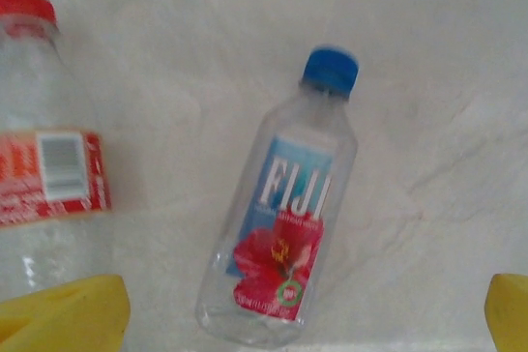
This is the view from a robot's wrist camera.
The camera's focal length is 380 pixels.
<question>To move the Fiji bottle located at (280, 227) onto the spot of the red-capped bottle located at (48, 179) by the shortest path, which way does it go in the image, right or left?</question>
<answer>left</answer>
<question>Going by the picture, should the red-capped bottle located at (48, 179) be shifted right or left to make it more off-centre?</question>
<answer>left</answer>
